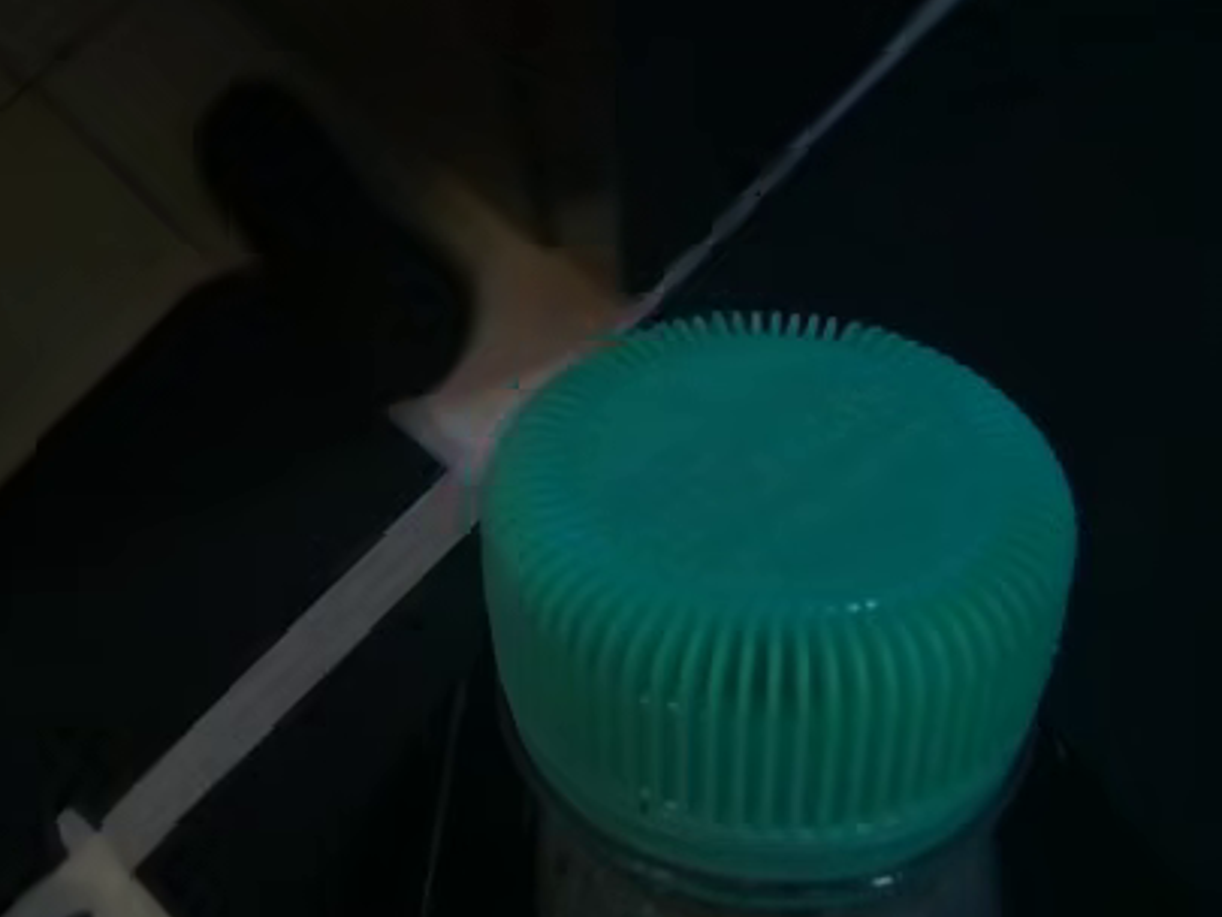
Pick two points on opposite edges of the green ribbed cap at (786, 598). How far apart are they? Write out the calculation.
Real size ≈ 3.2 cm
Edges: (490, 598), (1063, 598)
Apparent size = 1063 - 490 = 573 px
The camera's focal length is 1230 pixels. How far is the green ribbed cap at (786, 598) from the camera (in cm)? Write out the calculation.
Distance from the camera = focal length · real size / apparent size = 1230 · 3.2 / 573 = 6.9 cm
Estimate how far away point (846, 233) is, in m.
0.539
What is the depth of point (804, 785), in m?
0.063
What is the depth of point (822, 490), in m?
0.070
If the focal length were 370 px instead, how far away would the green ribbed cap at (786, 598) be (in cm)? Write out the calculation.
Distance from the camera = focal length · real size / apparent size = 370 · 3.2 / 573 = 2.1 cm
